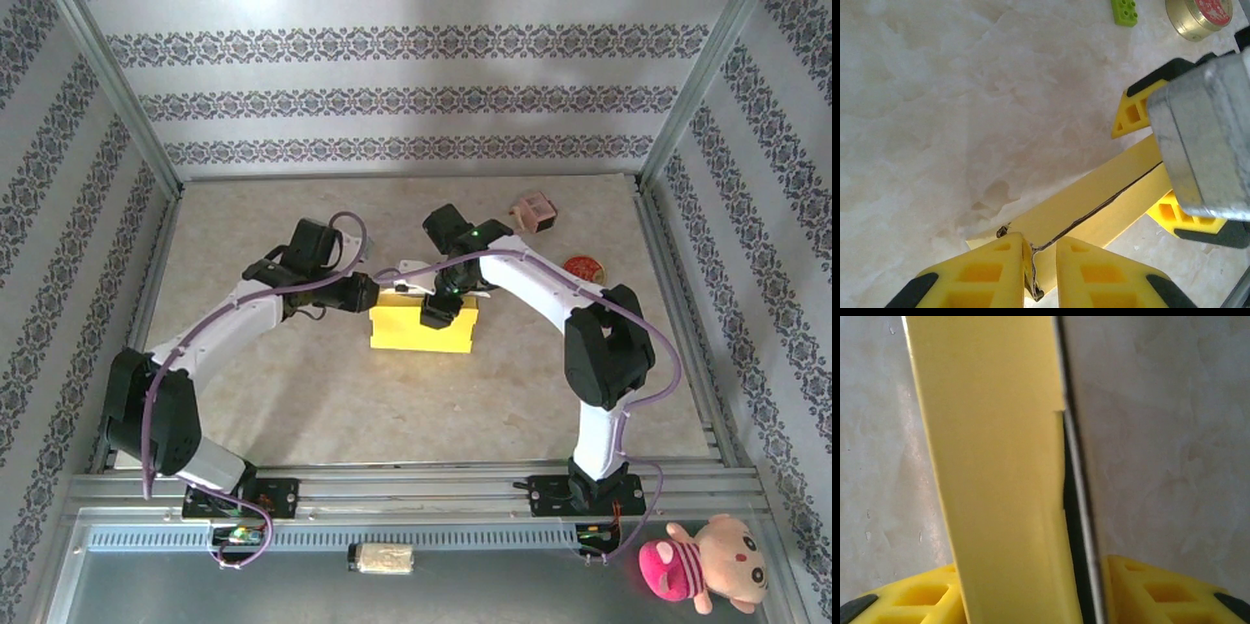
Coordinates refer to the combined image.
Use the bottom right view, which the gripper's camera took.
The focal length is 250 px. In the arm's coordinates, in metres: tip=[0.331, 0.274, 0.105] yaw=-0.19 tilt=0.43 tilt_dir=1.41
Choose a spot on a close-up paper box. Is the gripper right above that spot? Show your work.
Close-up paper box: pixel (1000, 476)
Spot straight below the gripper: (1047, 517)
Offset right in the image ≈ -0.009 m
Offset up in the image ≈ 0.036 m
Image right, in the arm's axes = (cos(yaw), sin(yaw)) = (cos(-0.19), sin(-0.19)) = (0.982, -0.189)
Image up, in the arm's axes = (-sin(yaw), cos(yaw)) = (0.189, 0.982)
Move = offset right · image right + offset up · image up = -0.009 · (0.982, -0.189) + 0.036 · (0.189, 0.982) = (-0.002, 0.037) m
Goal = tip + move = (0.331, 0.274) + (-0.002, 0.037) = (0.329, 0.311) m
Length of the move = √((-0.002)² + 0.037²) = 0.037 m
Lined up (within 0.02 m)? 0.037 ≥ 0.02, so no
